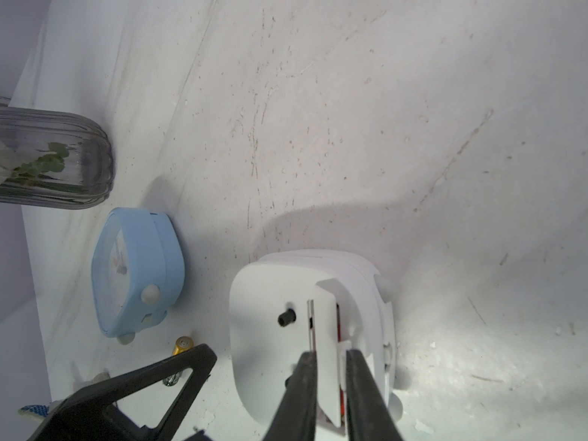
The separation between the fingertips and the blue clock at column 136, row 270 measures 17 cm.
The raised battery cover at column 326, row 323 has a depth from the camera of 12 cm.
